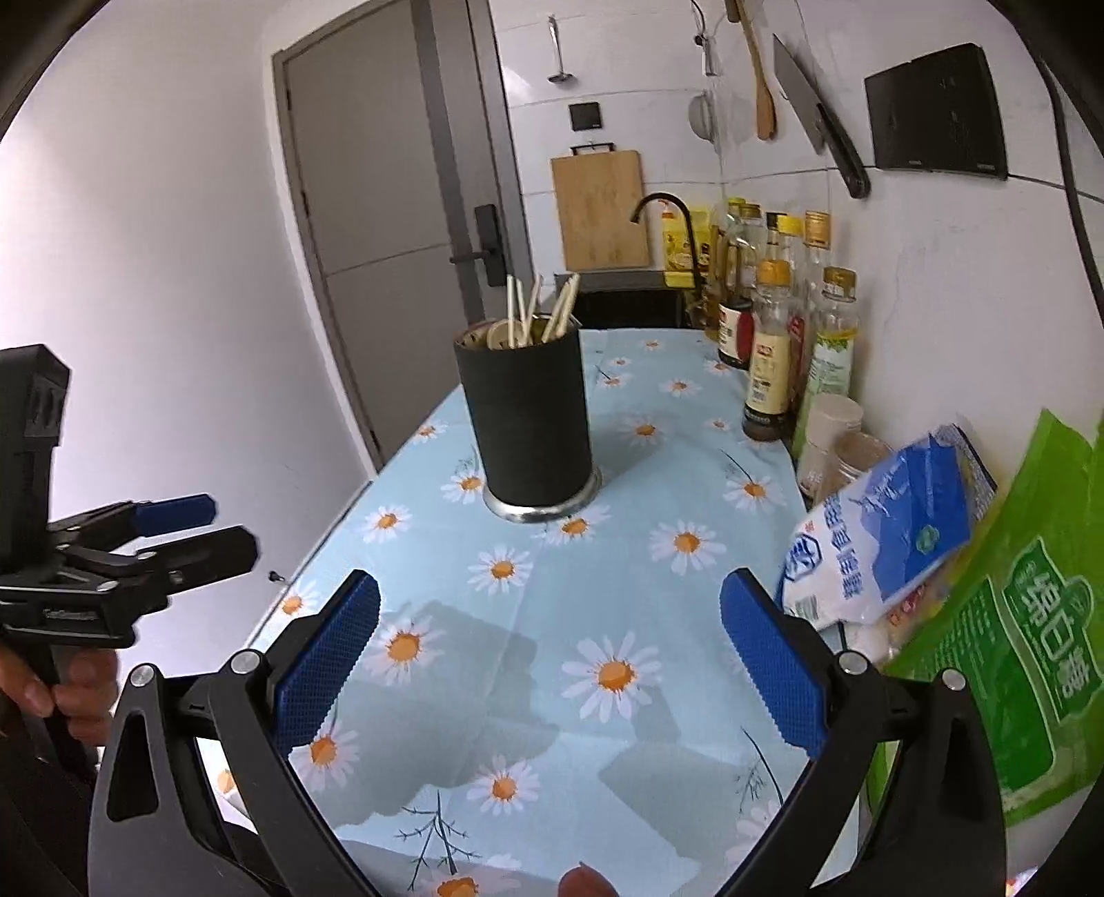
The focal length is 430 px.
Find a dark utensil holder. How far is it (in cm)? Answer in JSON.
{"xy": [526, 397], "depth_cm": 32.9}
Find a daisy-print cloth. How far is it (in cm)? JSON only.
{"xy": [550, 702], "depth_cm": 24.0}
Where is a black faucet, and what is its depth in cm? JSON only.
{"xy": [649, 197], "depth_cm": 88.9}
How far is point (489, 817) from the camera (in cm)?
17.5
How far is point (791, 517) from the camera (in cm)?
33.9
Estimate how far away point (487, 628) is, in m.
0.296
